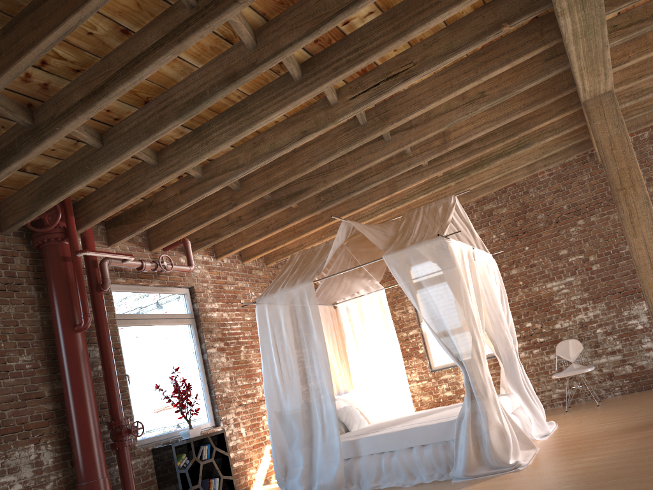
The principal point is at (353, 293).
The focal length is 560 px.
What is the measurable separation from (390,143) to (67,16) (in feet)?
11.6

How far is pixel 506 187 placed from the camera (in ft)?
27.5

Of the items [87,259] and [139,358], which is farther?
[139,358]

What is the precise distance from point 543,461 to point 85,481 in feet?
13.1

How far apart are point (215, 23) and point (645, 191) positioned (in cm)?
403

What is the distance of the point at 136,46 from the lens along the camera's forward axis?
3.61m

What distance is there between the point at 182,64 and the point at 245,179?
212 centimetres

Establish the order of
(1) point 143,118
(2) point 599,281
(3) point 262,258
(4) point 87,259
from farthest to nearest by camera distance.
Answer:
1. (3) point 262,258
2. (2) point 599,281
3. (4) point 87,259
4. (1) point 143,118

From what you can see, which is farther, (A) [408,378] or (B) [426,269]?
(A) [408,378]

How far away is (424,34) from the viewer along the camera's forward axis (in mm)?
4533

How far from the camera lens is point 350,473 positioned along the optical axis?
5420mm

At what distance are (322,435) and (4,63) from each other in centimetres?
397

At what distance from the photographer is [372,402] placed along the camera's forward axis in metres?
7.41

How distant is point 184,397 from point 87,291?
150 centimetres

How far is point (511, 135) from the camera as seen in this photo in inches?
259

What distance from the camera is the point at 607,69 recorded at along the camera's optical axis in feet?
16.1

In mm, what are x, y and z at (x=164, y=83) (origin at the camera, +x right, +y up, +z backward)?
(-1422, 1564, -4197)

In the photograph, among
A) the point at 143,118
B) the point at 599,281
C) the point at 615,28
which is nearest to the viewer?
the point at 143,118

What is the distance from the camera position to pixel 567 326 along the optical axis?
7.93 m

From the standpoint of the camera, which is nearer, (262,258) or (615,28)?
(615,28)

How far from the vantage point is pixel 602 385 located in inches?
303

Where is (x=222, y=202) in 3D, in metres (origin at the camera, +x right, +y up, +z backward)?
(-1.47, 1.01, -6.25)

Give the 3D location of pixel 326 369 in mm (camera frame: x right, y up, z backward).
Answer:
(-271, -753, -5572)
